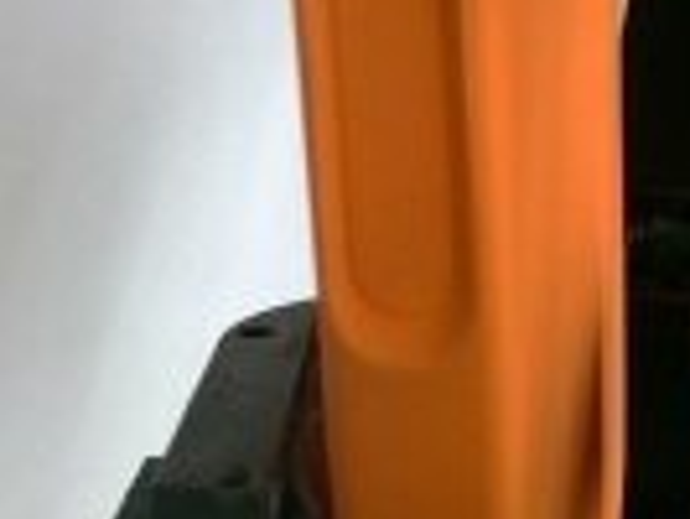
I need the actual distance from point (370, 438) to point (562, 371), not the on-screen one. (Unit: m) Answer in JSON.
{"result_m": 0.019}
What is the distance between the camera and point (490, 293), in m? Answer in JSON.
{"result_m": 0.060}
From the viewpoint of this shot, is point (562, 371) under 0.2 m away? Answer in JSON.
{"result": true}
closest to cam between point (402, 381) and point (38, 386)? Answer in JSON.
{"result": "point (402, 381)"}
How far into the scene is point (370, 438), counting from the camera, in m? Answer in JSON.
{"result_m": 0.063}
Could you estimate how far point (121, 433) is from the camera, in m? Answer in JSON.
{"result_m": 0.238}
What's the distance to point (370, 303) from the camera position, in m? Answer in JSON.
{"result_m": 0.061}
